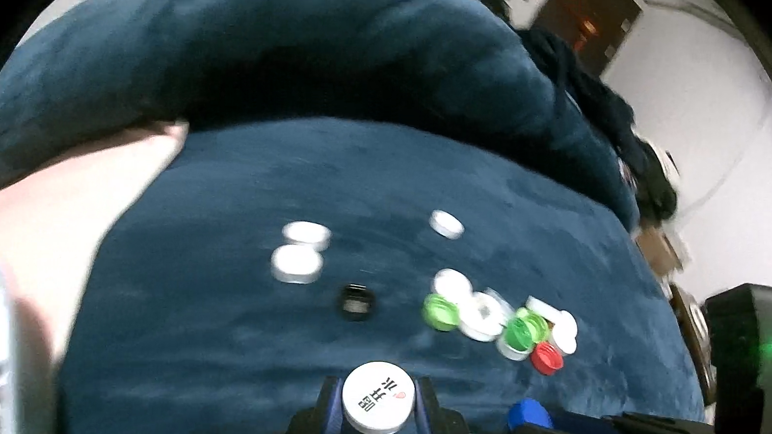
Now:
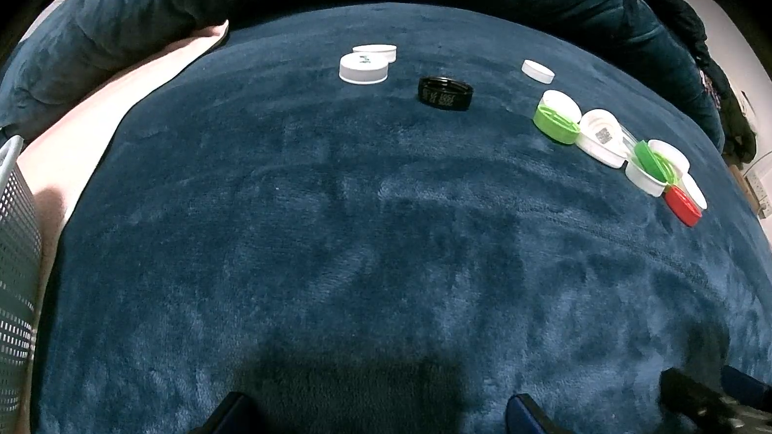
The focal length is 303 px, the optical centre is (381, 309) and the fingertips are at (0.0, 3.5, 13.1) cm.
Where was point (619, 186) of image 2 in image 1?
[484, 362]
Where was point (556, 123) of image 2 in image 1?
[440, 316]
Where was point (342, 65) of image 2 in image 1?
[277, 264]
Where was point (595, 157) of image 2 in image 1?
[470, 336]
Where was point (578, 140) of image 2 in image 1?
[458, 325]
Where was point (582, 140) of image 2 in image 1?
[462, 325]
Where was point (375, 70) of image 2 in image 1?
[304, 274]
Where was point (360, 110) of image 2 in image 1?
[290, 322]
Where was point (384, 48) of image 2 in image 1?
[314, 237]
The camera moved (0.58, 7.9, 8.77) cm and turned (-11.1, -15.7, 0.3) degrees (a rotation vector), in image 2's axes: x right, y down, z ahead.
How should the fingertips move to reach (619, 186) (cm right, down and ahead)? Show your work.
In image 1: (484, 362)
Lens distortion: too large to triangulate
Depth by eye ≈ 13.7 cm
Right of the camera ≈ 15.3 cm
Down from the camera ≈ -7.9 cm
From the fingertips = (right, down, depth) - fingertips = (15.3, -7.9, 13.7) - (0.0, 3.5, 13.1) = (15.3, -11.4, 0.6) cm
Would the fingertips close on that exact spot? no
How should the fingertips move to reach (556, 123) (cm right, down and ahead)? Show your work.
In image 1: (440, 316)
Lens distortion: too large to triangulate
Depth by eye ≈ 13.8 cm
Right of the camera ≈ 10.9 cm
Down from the camera ≈ -11.6 cm
From the fingertips = (right, down, depth) - fingertips = (10.9, -11.6, 13.8) - (0.0, 3.5, 13.1) = (10.9, -15.1, 0.7) cm
Would the fingertips close on that exact spot? no
